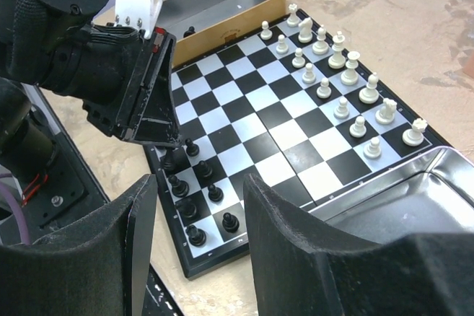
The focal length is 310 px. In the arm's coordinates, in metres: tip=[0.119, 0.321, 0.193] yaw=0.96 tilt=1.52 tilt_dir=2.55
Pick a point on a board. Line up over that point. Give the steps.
Board: pixel (265, 130)
Going straight down, the gripper lands at: (250, 269)
Gap right in the image: about 0.031 m
Gap up in the image: about 0.149 m
Image right, in the arm's axes = (cos(yaw), sin(yaw)) = (cos(0.96), sin(0.96)) = (0.574, 0.819)
Image up, in the arm's axes = (-sin(yaw), cos(yaw)) = (-0.819, 0.574)
Move = gap right * image right + gap up * image up = 0.031 * (0.574, 0.819) + 0.149 * (-0.819, 0.574) = (-0.104, 0.111) m
Goal = tip + move = (0.119, 0.321) + (-0.104, 0.111) = (0.015, 0.432) m
Distance to move = sqrt((-0.104)^2 + 0.111^2) = 0.152 m
Lined up before moving (within 0.02 m)? 0.152 >= 0.02, so no
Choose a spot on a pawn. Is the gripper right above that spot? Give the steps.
Pawn: pixel (297, 61)
Going straight down, the gripper lands at: (250, 269)
Gap right in the image: about 0.084 m
Gap up in the image: about 0.242 m
Image right, in the arm's axes = (cos(yaw), sin(yaw)) = (cos(0.96), sin(0.96)) = (0.574, 0.819)
Image up, in the arm's axes = (-sin(yaw), cos(yaw)) = (-0.819, 0.574)
Move = gap right * image right + gap up * image up = 0.084 * (0.574, 0.819) + 0.242 * (-0.819, 0.574) = (-0.150, 0.208) m
Goal = tip + move = (0.119, 0.321) + (-0.150, 0.208) = (-0.031, 0.529) m
Distance to move = sqrt((-0.150)^2 + 0.208^2) = 0.256 m
Lined up (within 0.02 m)? 0.256 >= 0.02, so no
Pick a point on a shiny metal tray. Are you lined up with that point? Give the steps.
Shiny metal tray: pixel (433, 195)
Going straight down, the gripper lands at: (250, 269)
Gap right in the image: about 0.175 m
Gap up in the image: about 0.058 m
Image right, in the arm's axes = (cos(yaw), sin(yaw)) = (cos(0.96), sin(0.96)) = (0.574, 0.819)
Image up, in the arm's axes = (-sin(yaw), cos(yaw)) = (-0.819, 0.574)
Move = gap right * image right + gap up * image up = 0.175 * (0.574, 0.819) + 0.058 * (-0.819, 0.574) = (0.053, 0.177) m
Goal = tip + move = (0.119, 0.321) + (0.053, 0.177) = (0.172, 0.498) m
Distance to move = sqrt(0.053^2 + 0.177^2) = 0.185 m
Lined up (within 0.02 m)? 0.185 >= 0.02, so no
